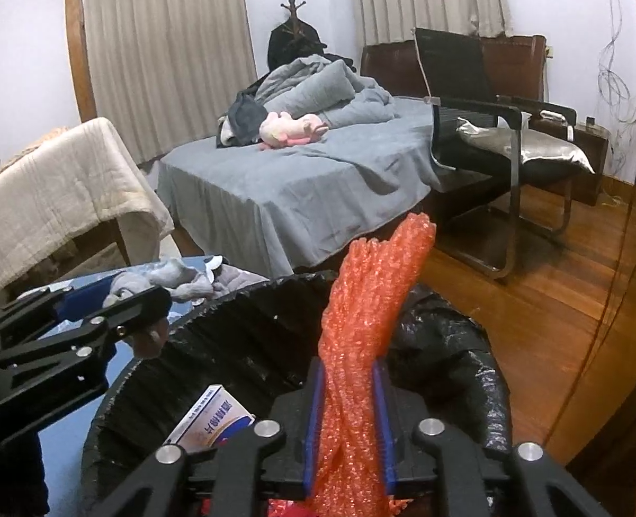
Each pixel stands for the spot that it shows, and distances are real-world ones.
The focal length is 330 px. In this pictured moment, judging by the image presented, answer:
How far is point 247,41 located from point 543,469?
333.1 centimetres

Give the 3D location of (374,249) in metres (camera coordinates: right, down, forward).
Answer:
(0.027, -0.004, 0.154)

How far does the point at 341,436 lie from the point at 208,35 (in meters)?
3.174

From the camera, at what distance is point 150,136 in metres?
2.357

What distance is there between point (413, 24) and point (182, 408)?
300.9 cm

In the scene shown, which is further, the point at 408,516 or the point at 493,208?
the point at 493,208

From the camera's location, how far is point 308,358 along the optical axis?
0.365 meters

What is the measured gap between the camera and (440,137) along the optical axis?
1143mm

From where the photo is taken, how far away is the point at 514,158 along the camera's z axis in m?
0.824

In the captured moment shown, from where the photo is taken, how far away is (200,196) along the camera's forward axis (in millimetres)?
1383

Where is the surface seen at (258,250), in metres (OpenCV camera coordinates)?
(-0.177, -0.025, 0.953)

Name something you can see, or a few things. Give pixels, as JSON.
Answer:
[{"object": "twisted orange foam net sleeve", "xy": [374, 323]}]

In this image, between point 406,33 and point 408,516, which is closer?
point 408,516

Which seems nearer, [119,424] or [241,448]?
[241,448]

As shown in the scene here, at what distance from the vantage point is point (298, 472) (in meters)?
0.064

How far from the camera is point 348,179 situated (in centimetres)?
101.9

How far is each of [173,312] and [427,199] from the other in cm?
113.5

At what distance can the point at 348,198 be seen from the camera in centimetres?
103.7
